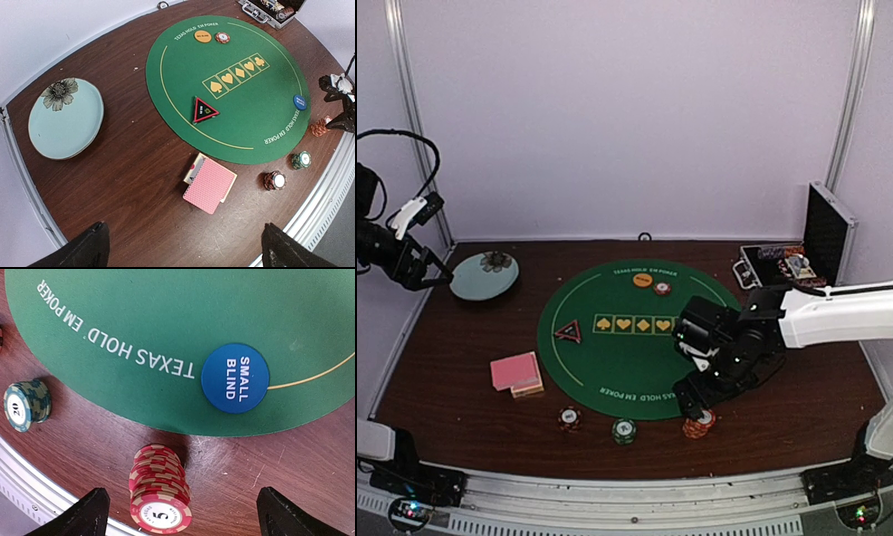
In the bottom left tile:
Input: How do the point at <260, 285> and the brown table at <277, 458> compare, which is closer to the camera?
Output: The point at <260, 285>.
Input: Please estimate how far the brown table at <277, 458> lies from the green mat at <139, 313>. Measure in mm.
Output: 161 millimetres.
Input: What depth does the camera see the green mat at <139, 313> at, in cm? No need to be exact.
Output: 12 centimetres.
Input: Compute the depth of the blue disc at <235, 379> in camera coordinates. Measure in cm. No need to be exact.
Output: 12 centimetres.
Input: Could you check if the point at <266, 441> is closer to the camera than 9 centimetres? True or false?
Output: False.
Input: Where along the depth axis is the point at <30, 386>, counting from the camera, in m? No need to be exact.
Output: 0.12 metres.
